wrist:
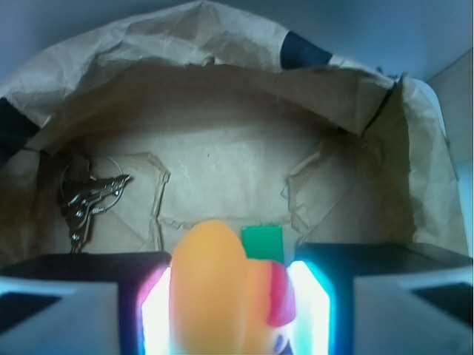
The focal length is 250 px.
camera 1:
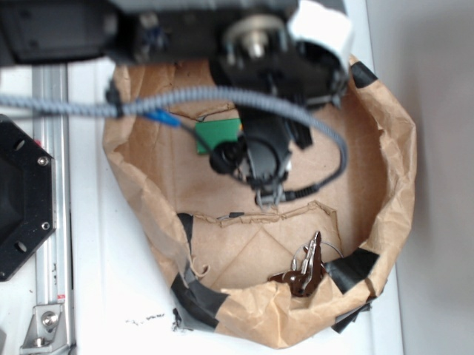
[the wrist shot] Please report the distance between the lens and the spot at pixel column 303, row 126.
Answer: 8 inches
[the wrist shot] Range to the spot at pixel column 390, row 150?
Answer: 4 inches
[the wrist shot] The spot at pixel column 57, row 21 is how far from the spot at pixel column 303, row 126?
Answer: 7 inches
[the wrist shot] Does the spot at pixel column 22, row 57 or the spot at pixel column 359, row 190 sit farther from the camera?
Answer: the spot at pixel column 359, row 190
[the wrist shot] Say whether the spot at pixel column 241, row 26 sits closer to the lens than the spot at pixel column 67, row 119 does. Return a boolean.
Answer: true
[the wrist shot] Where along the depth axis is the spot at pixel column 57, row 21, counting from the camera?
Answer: 5 inches
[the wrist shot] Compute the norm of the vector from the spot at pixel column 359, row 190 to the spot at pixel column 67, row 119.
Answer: 8 inches
